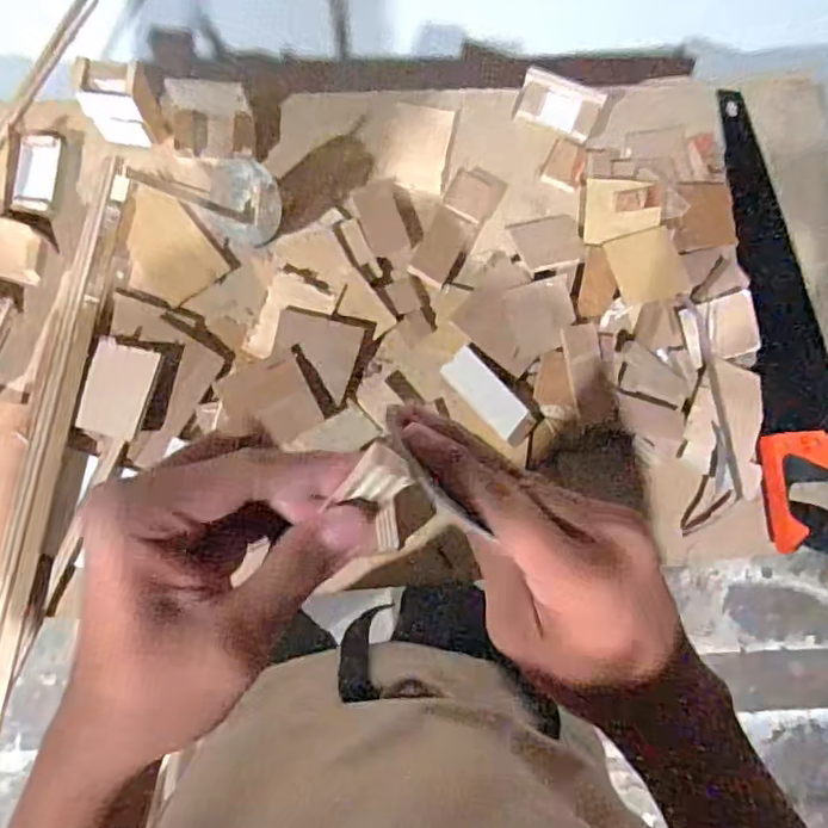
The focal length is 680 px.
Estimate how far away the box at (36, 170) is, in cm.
68.0
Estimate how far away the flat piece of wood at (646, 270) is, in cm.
71.0
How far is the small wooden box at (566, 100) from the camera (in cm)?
73.4
